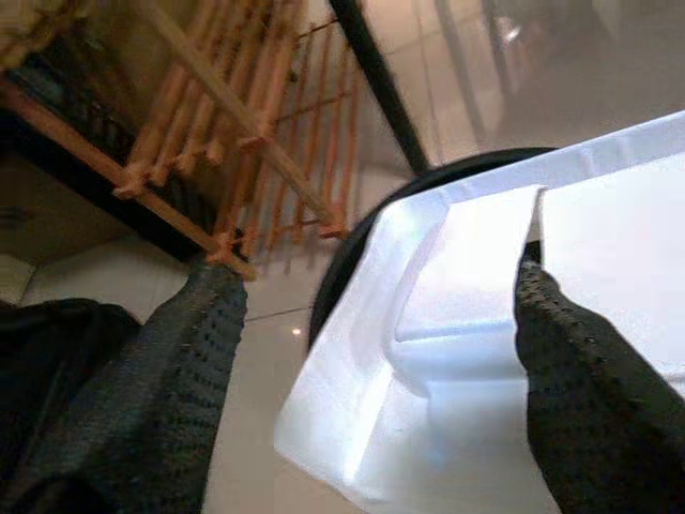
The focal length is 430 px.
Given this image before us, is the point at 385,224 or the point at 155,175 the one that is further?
the point at 155,175

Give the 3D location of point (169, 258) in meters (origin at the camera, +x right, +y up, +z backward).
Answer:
(-0.339, -0.007, -0.835)

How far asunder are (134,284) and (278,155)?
1.792ft

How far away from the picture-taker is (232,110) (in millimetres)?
413

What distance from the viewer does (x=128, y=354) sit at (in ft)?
0.22

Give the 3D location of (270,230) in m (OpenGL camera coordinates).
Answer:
(-0.125, 0.041, -0.737)

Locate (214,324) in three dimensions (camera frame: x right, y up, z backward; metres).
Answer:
(-0.024, -0.013, -0.079)

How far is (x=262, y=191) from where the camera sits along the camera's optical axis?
2.494 feet

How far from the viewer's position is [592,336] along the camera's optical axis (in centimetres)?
7.2

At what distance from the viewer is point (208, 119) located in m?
0.52

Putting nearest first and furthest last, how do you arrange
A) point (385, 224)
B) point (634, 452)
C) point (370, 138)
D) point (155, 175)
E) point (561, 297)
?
point (634, 452) → point (561, 297) → point (385, 224) → point (155, 175) → point (370, 138)

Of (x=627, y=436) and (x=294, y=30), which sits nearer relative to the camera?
(x=627, y=436)

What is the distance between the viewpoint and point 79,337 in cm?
50.0

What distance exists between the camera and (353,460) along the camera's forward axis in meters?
0.25

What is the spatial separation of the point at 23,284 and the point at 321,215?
91.7cm

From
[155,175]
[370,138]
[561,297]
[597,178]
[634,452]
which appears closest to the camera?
[634,452]

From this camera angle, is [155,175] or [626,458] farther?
[155,175]

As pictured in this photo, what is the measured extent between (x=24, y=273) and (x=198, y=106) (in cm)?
81.0

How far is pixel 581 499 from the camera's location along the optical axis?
7.0 centimetres

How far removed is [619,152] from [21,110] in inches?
20.90

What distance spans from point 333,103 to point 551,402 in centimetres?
76.2

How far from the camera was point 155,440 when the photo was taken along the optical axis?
0.06 metres

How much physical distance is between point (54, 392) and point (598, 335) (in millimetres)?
531
